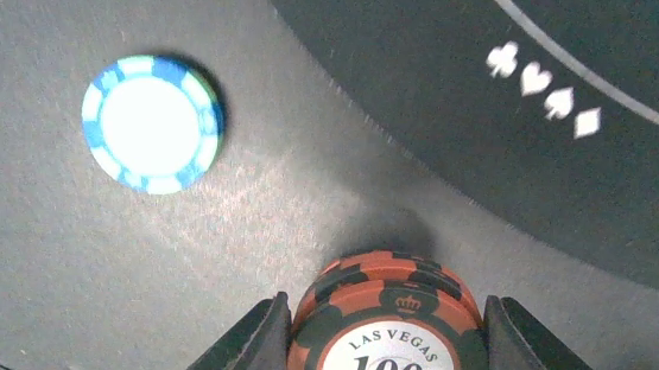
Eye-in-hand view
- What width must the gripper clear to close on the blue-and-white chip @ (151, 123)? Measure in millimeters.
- roughly 41 millimeters
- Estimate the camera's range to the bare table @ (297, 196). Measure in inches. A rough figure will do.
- roughly 6 inches
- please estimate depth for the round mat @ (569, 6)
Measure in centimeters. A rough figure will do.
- roughly 13 centimeters
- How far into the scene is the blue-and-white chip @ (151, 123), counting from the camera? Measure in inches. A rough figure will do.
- roughly 5 inches
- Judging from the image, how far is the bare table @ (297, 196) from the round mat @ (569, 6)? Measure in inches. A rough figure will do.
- roughly 4 inches
